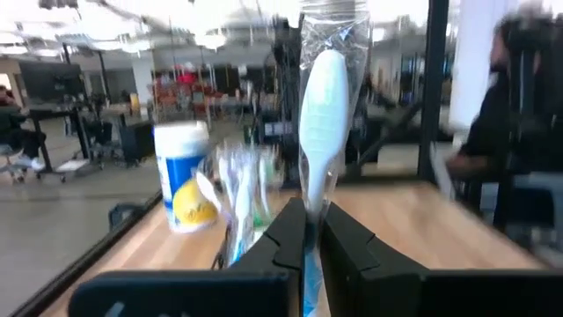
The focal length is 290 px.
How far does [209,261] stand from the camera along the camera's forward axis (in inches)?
18.16

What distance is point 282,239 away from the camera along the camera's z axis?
7.2 centimetres

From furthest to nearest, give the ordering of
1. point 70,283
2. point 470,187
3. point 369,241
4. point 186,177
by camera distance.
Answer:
point 470,187 → point 186,177 → point 70,283 → point 369,241

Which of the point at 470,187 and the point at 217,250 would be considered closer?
the point at 217,250

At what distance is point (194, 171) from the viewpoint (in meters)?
0.54

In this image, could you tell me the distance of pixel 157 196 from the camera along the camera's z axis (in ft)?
2.28

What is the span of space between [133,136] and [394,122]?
11.083 feet

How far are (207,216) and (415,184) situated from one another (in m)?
0.51

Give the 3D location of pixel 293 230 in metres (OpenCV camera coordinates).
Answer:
(0.003, 0.019, 0.078)

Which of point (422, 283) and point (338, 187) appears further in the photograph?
point (338, 187)

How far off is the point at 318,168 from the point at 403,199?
611 mm

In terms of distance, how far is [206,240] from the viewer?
0.52 meters

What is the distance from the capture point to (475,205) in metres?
0.72

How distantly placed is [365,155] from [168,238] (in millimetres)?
513

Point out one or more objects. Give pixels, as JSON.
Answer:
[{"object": "wrapped toothbrush", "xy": [322, 106]}]

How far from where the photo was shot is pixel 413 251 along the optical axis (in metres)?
0.46

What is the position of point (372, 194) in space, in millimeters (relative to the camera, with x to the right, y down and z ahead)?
(208, 78, 670)

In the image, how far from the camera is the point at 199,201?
0.55 meters
